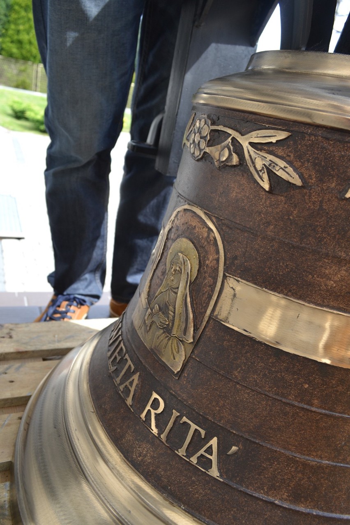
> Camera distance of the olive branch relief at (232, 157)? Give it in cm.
112.0 centimeters from the camera.
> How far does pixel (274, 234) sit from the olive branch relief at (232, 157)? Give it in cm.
I get 13.1 centimeters.
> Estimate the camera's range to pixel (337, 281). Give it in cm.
Somewhere near 108.7 centimeters.
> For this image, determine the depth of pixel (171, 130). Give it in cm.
Looks like 158.4 centimeters.
